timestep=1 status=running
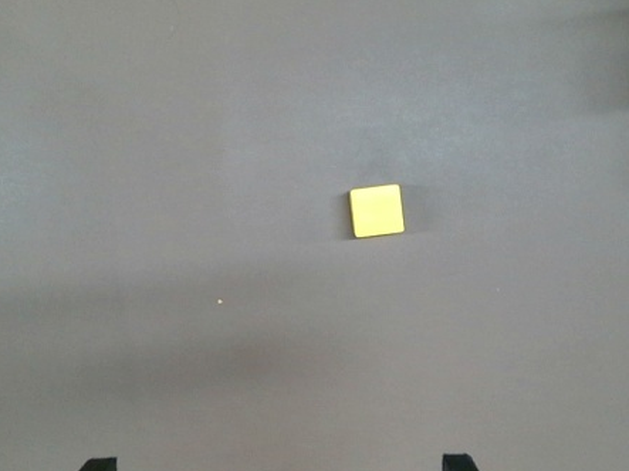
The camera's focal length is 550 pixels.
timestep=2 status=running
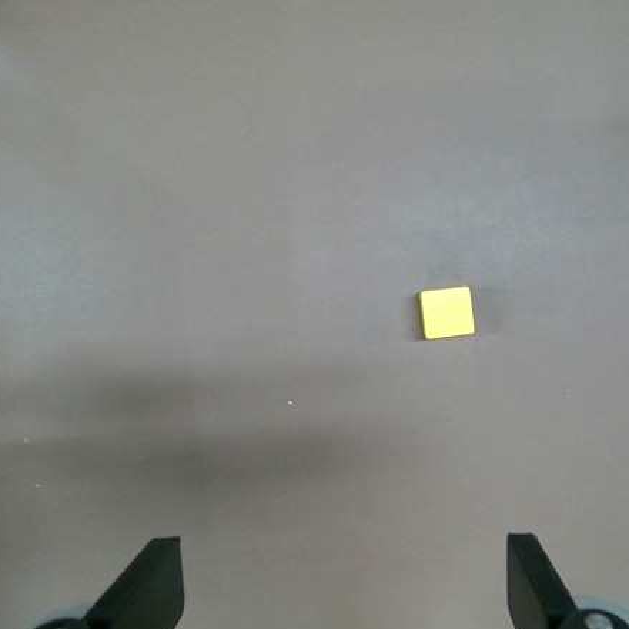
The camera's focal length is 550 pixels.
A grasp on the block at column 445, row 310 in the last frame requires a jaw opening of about 6cm.
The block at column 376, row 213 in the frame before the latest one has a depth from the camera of 57cm.
